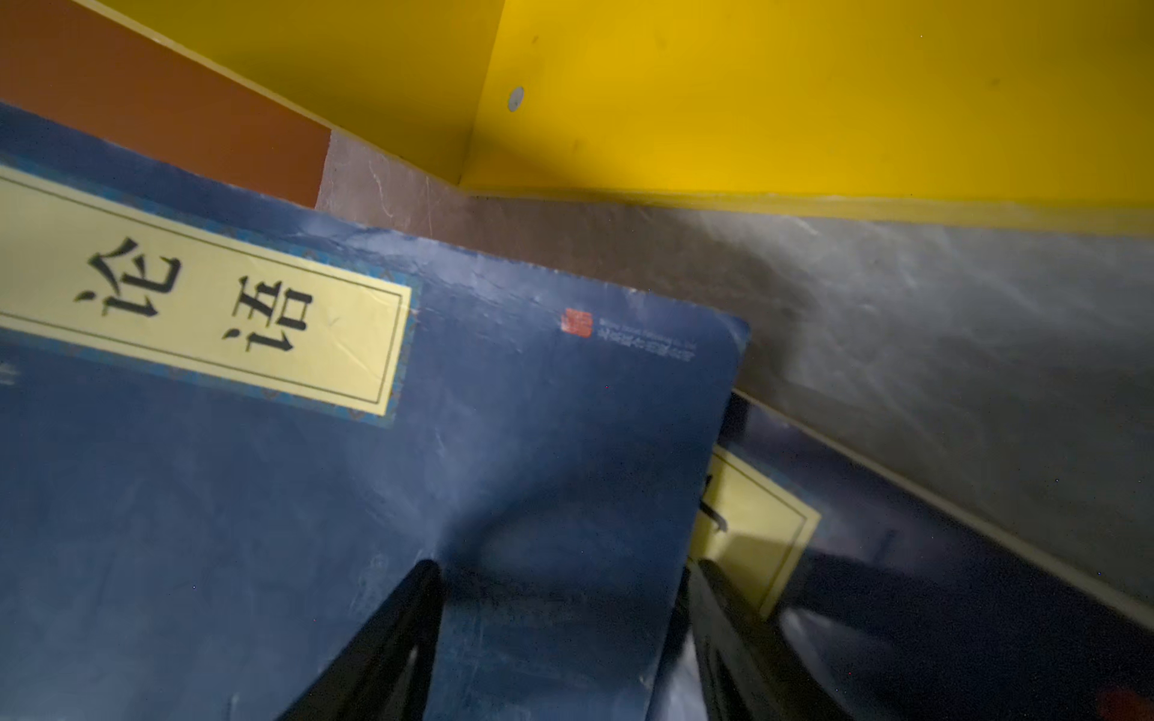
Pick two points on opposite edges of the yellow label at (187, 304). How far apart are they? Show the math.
Actual span ~ 2.8 cm
Endpoints: (171, 364), (208, 233)
Apparent span = sqrt((208 - 171)**2 + (364 - 233)**2) = 136 px
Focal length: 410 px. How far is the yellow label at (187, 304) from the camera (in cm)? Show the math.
Distance from the camera = focal length * actual span / apparent span = 410 * 2.8 / 136 = 8.4 cm
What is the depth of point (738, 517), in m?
0.098
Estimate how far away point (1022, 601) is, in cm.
6.5
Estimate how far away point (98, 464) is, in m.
0.089
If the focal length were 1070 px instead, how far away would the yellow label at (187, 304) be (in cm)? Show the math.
Distance from the camera = focal length * actual span / apparent span = 1070 * 2.8 / 136 = 22.0 cm
